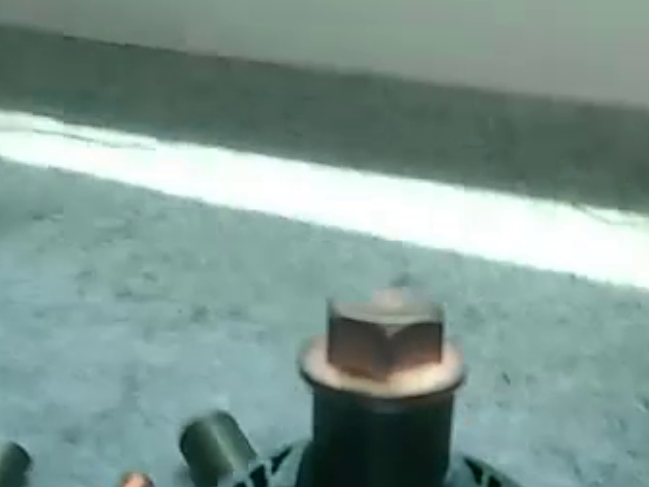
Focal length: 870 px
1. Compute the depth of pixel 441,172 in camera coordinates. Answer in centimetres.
39.4 centimetres.
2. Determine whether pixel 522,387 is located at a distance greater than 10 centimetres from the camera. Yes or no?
Yes.
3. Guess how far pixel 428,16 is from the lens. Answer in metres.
0.458 metres.
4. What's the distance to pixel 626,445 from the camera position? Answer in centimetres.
25.1 centimetres.
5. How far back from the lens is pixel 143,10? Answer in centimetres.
53.0 centimetres.
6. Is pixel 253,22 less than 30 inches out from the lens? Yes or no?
Yes.
